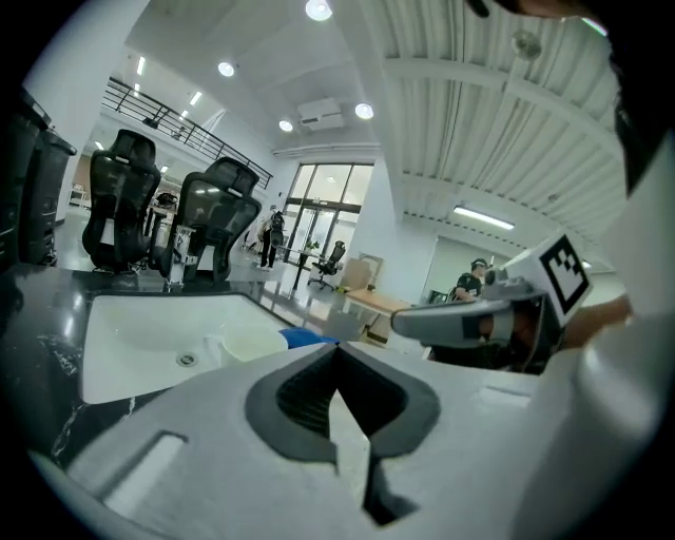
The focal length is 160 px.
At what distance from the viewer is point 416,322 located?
0.121 metres

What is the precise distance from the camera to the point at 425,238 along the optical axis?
4034 millimetres

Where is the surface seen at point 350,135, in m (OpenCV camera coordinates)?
(0.456, -4.459, 4.461)

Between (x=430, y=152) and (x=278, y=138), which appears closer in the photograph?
(x=430, y=152)

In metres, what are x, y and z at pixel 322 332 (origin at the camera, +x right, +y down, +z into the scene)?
(-0.041, 0.181, 0.421)

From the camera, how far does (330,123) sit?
4171mm

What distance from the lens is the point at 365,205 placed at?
4590 millimetres

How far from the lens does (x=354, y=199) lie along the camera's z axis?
5050 millimetres

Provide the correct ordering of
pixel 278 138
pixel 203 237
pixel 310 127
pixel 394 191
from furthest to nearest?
pixel 278 138 > pixel 310 127 > pixel 394 191 > pixel 203 237

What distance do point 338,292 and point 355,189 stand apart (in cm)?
351.1

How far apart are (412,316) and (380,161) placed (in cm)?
574.0

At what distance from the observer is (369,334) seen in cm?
238.8

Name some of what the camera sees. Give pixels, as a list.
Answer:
- mug [251,345]

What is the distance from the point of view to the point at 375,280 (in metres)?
4.241

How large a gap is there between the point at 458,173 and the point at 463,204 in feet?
3.357

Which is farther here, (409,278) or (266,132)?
(266,132)

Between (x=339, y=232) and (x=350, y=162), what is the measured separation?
8.832 feet

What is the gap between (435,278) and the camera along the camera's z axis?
13.089 feet
